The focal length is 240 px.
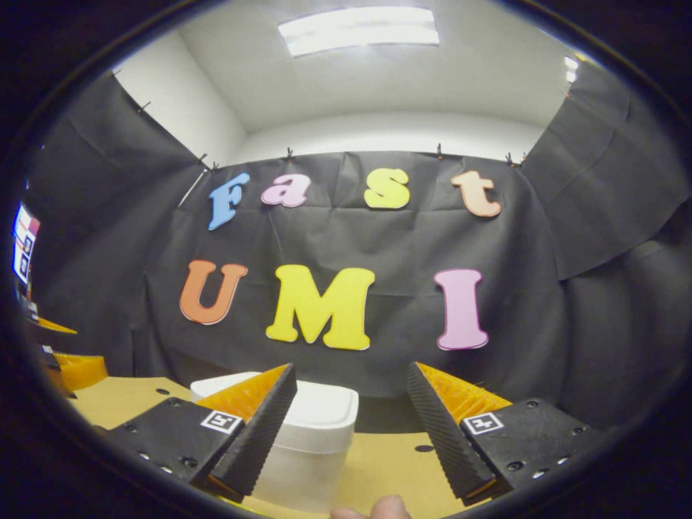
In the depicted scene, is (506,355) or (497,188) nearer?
(506,355)

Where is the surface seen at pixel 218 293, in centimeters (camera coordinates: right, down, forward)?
(-48.4, 14.2, 76.5)

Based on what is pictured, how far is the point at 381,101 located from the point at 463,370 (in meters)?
2.57

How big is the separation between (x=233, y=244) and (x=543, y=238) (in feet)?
3.97

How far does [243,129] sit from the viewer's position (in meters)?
2.05

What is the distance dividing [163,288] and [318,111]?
234.4 centimetres

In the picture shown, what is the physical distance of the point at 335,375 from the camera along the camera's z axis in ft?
1.99

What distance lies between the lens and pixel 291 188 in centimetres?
96.9

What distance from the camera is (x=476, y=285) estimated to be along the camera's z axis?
2.098 feet

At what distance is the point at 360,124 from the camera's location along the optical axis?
185.2 centimetres

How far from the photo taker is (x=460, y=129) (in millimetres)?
1630

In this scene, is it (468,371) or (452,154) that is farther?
(452,154)

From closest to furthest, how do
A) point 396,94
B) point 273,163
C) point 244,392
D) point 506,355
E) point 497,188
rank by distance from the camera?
1. point 244,392
2. point 506,355
3. point 497,188
4. point 273,163
5. point 396,94

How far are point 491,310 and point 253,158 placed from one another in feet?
7.47

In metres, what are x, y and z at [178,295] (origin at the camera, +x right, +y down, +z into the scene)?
(-0.706, 0.164, 0.761)

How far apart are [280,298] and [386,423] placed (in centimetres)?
57.4

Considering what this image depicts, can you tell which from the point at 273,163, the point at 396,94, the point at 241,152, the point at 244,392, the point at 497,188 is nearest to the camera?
the point at 244,392

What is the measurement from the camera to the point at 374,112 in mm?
1941

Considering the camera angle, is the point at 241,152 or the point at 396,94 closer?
the point at 396,94

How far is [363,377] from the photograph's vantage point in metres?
0.58

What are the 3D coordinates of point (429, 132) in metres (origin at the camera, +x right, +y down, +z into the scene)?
(0.721, -1.299, 1.654)

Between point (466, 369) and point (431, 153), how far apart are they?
106.1cm

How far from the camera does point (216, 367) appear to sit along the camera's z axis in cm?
63.4
